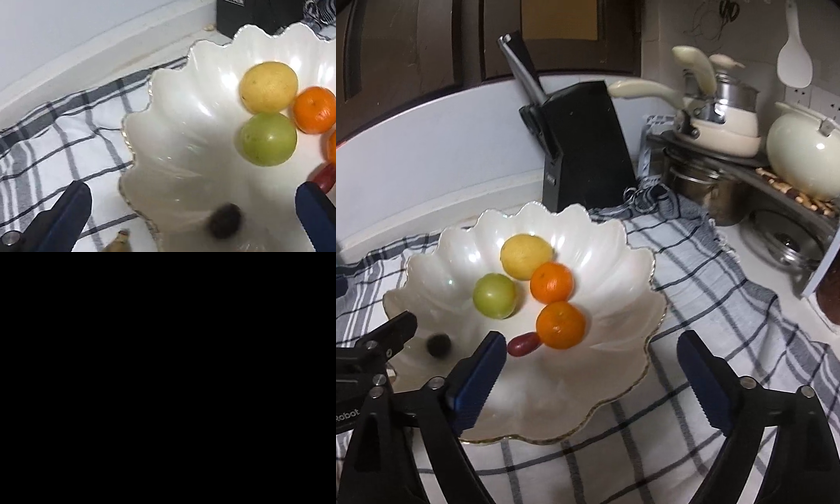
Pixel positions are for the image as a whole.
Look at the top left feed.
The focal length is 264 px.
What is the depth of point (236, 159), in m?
0.249
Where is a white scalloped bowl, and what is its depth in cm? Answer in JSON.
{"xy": [179, 136], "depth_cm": 25.5}
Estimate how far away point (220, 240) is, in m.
0.183
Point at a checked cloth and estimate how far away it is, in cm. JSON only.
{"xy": [33, 136], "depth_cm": 31.8}
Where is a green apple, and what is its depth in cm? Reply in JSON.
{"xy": [268, 139], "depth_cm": 20.9}
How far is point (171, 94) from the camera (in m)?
0.263
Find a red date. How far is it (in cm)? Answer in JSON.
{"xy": [324, 177], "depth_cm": 19.8}
